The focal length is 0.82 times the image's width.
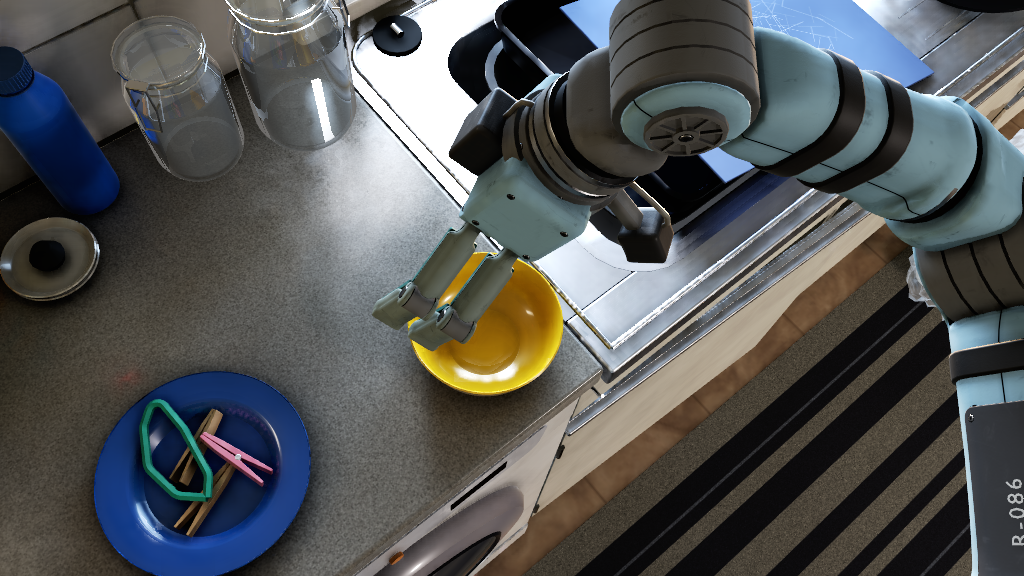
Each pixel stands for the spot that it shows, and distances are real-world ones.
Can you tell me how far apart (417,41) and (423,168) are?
17.7cm

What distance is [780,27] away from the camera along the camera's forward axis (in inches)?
40.75

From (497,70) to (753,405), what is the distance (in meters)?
1.07

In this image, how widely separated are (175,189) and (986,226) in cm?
77.9

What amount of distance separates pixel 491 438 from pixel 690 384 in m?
0.83

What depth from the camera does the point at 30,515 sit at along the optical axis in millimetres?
755

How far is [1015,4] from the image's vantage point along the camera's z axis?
3.527ft

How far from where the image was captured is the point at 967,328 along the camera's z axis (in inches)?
18.07

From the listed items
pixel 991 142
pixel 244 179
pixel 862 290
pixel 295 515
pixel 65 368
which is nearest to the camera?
pixel 991 142

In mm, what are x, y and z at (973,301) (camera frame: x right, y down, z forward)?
(250, 7, 457)

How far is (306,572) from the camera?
0.75 meters

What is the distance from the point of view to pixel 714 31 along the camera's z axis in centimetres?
33.8

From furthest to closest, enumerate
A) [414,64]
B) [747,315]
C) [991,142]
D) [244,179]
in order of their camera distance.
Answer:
1. [747,315]
2. [414,64]
3. [244,179]
4. [991,142]

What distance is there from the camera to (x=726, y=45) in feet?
1.11

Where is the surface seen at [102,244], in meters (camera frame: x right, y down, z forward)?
(-0.426, -0.045, 0.878)

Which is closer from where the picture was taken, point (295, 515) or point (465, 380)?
point (295, 515)

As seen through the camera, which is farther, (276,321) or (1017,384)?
(276,321)

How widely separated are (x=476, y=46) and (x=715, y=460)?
106.1 cm

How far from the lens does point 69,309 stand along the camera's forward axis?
2.770 feet

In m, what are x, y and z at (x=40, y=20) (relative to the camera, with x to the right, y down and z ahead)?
(-0.433, -0.246, 0.776)

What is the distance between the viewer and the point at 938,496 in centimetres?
174.5

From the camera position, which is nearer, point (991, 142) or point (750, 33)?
point (750, 33)

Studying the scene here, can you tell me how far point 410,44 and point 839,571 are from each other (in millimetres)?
1319
